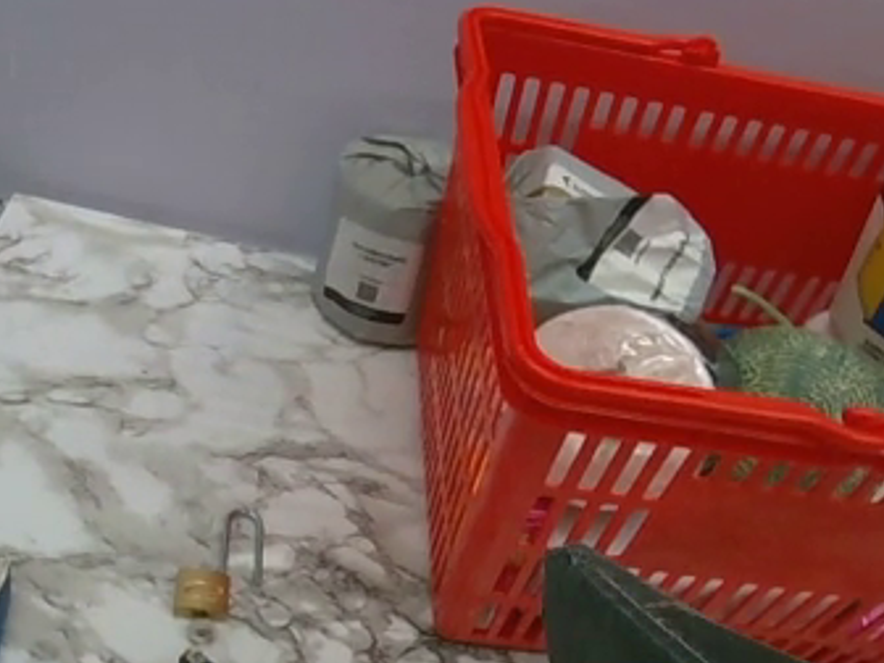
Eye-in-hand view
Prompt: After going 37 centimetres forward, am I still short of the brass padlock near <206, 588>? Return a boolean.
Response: false

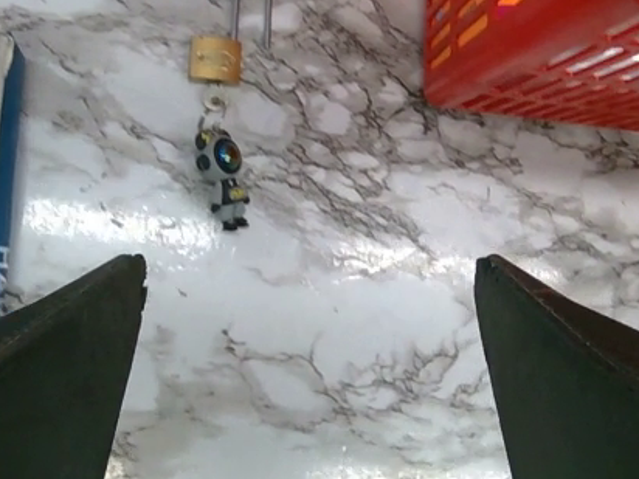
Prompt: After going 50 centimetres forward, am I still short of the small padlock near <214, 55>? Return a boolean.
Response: false

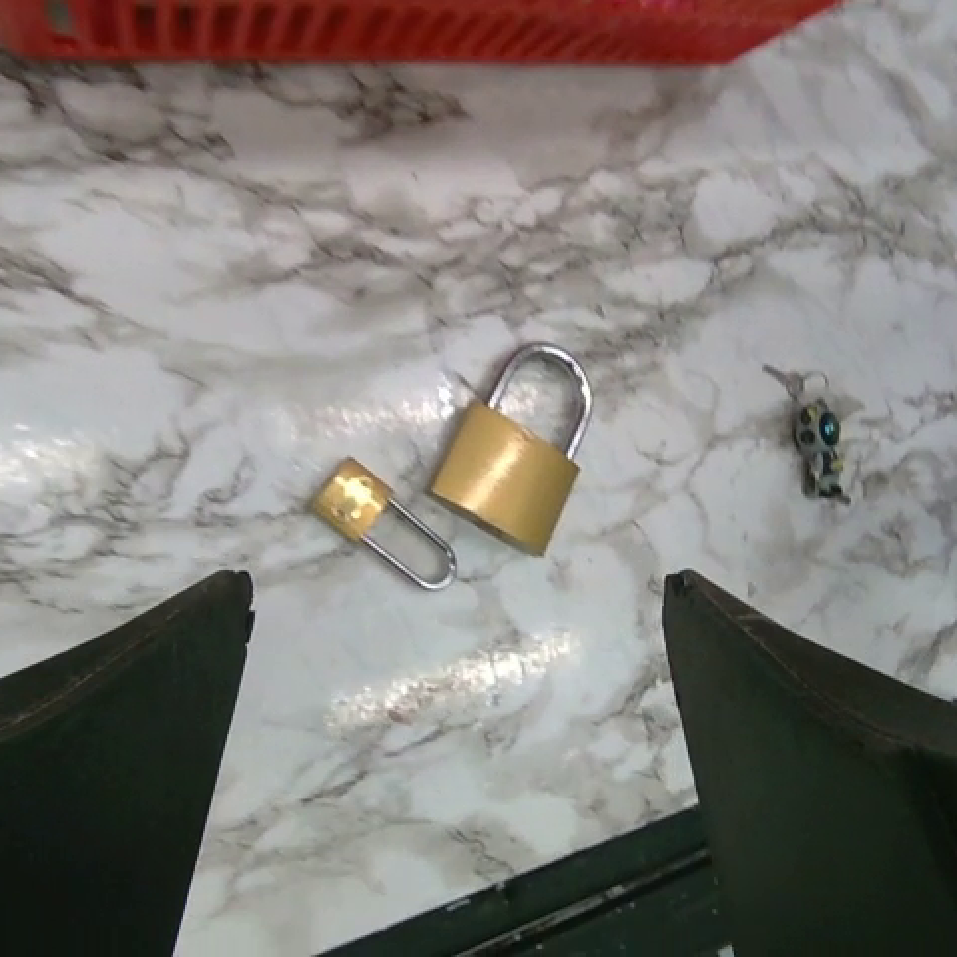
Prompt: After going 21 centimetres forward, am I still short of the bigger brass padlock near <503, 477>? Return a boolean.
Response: false

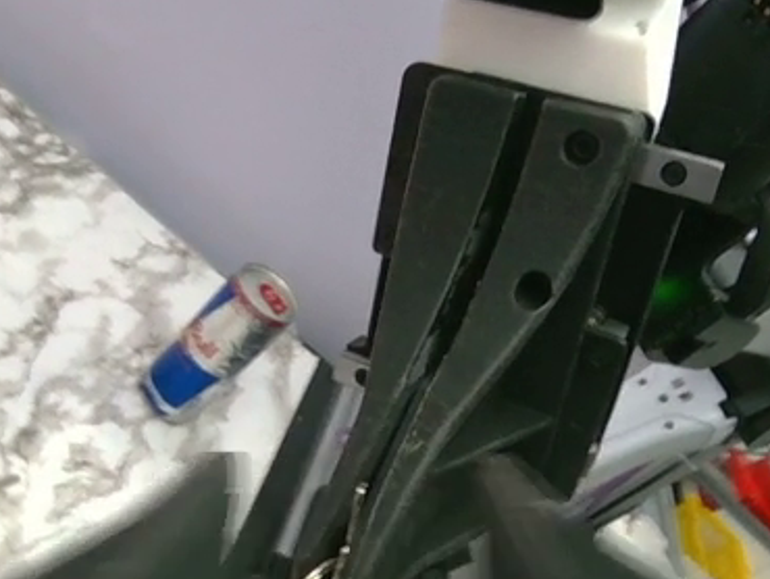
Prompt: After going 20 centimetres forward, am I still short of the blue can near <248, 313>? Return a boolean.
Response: true

